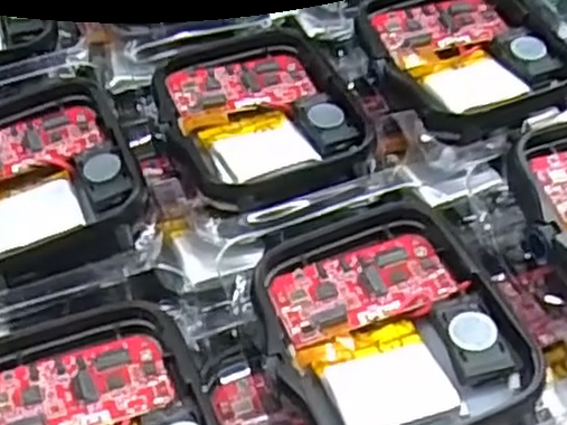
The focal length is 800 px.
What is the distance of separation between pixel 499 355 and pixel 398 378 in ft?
0.052

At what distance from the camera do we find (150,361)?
130mm

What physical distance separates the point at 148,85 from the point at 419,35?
6.0 cm

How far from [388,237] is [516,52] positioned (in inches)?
2.26

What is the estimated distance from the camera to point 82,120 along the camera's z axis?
163mm

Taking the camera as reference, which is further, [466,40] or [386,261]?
[466,40]

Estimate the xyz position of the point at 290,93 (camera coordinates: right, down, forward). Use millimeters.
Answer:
(1, -25, 170)

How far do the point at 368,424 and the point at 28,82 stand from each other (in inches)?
4.03

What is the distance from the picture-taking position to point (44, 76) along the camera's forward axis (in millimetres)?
171

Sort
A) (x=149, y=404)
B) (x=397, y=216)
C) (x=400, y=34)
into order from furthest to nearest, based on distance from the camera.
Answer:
(x=400, y=34), (x=397, y=216), (x=149, y=404)

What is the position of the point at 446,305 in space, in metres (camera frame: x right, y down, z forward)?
(0.027, 0.015, 0.134)

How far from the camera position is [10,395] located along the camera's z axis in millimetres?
124

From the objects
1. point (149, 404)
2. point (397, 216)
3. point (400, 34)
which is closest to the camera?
point (149, 404)

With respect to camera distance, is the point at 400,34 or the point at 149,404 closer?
the point at 149,404

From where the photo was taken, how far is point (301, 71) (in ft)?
0.573

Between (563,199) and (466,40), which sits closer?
(563,199)

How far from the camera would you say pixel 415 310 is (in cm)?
13.4

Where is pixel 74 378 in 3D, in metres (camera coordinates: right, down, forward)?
(-0.033, 0.026, 0.127)

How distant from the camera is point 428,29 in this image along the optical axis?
180 mm

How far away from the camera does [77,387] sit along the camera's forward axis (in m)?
0.125

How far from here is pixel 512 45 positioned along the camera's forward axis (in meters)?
0.175

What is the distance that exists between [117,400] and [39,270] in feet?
0.099

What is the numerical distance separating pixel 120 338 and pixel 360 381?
0.133 ft
